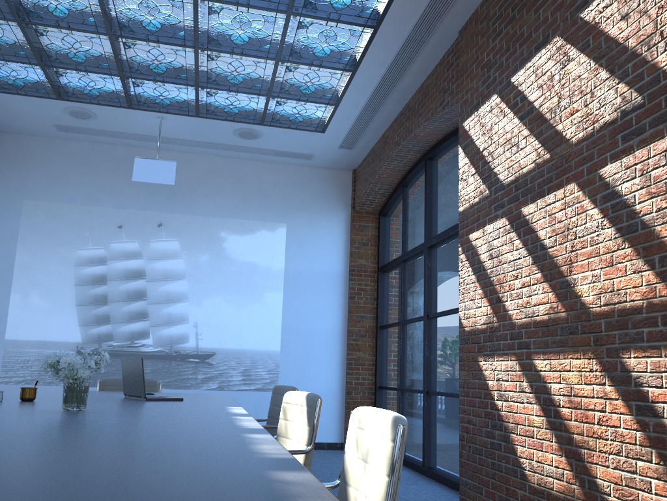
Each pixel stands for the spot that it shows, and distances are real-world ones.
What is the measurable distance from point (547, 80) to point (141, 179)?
15.2 feet

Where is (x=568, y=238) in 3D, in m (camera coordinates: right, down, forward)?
(1.33, -0.20, 3.27)

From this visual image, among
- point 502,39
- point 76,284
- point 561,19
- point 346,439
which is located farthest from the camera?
point 76,284

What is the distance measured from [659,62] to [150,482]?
281cm

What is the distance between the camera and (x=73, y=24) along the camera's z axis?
5.16 m

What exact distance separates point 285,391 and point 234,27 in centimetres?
319

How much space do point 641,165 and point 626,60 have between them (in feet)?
1.89

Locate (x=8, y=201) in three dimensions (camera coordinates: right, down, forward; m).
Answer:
(-4.21, -0.93, 7.48)

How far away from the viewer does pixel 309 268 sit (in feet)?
27.0

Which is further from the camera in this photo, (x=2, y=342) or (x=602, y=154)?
(x=2, y=342)

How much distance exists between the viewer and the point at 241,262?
8022 millimetres

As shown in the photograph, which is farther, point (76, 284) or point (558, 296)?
point (76, 284)

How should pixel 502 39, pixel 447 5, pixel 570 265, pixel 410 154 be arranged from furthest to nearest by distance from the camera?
1. pixel 410 154
2. pixel 447 5
3. pixel 502 39
4. pixel 570 265

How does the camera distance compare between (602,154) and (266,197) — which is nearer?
(602,154)

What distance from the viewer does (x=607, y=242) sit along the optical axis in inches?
116

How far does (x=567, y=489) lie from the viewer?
10.3 feet

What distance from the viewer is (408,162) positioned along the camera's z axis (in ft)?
23.2

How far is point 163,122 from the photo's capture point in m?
7.14

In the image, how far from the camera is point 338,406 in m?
8.00

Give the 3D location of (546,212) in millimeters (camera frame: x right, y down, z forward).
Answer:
(1296, -367, 3506)

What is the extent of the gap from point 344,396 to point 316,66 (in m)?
4.44

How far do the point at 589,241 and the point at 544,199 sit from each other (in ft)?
1.77

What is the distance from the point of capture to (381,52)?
5402mm
